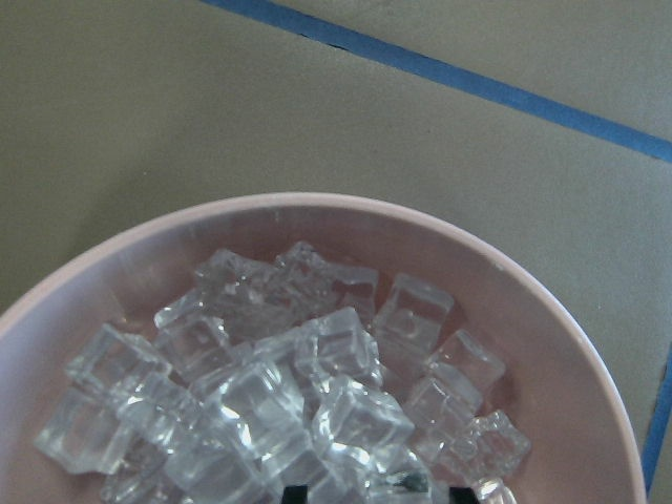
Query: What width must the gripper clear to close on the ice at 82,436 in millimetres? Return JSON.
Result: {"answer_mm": 28}
